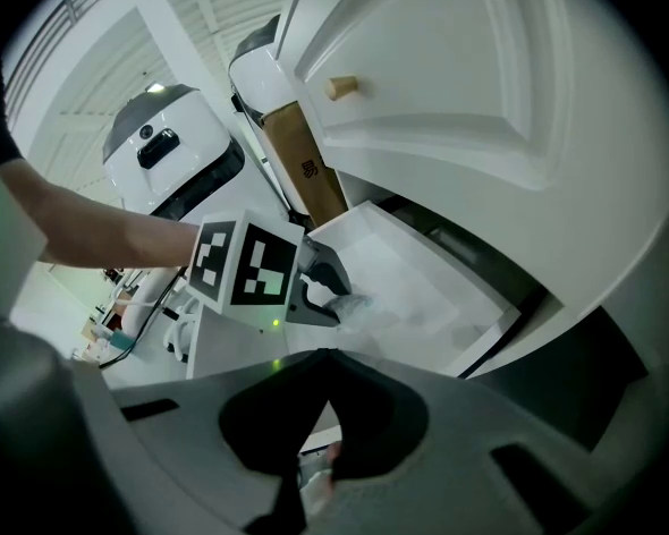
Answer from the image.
| nearer the camera, the cardboard box located at (303,163) or the spot at (348,310) | The spot at (348,310). |
| Euclidean the cardboard box located at (303,163)–the packet located at (356,308) | 0.38 metres. |
| the spot at (227,302) ↔ the spot at (319,217) distance | 0.47 metres. |
| the packet located at (356,308) distance from viewpoint | 0.23 metres. |
